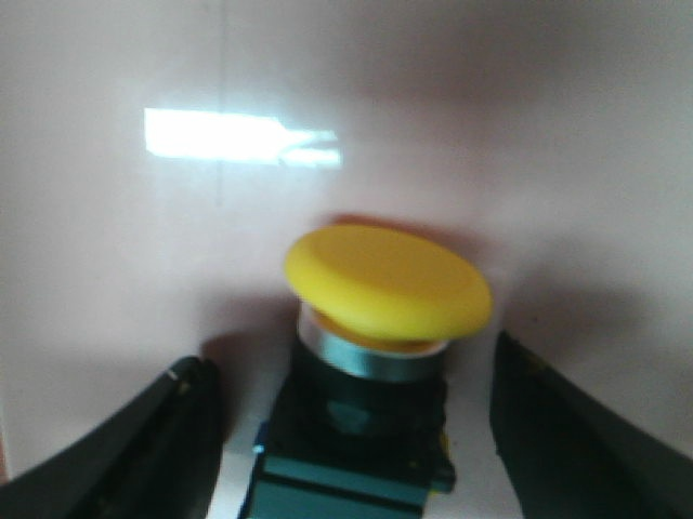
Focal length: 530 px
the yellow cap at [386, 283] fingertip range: 4 centimeters
